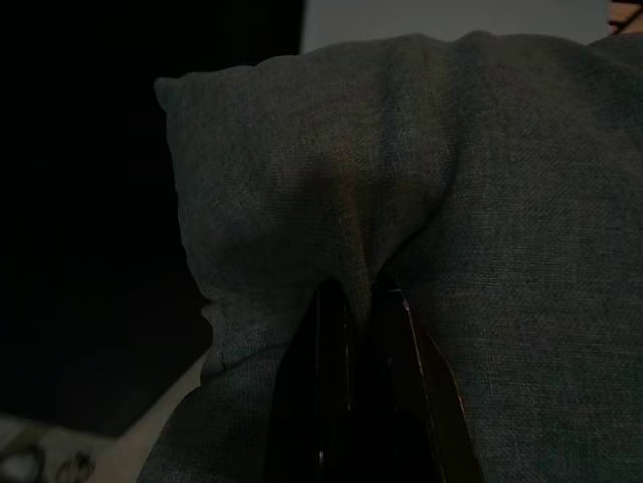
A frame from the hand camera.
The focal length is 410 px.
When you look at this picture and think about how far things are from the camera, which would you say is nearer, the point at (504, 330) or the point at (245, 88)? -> the point at (504, 330)
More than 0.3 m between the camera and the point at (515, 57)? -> no
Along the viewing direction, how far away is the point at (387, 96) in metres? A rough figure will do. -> approx. 0.10 m
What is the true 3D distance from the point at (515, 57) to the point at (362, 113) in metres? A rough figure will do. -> approx. 0.05 m
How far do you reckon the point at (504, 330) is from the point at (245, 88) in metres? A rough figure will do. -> approx. 0.09 m
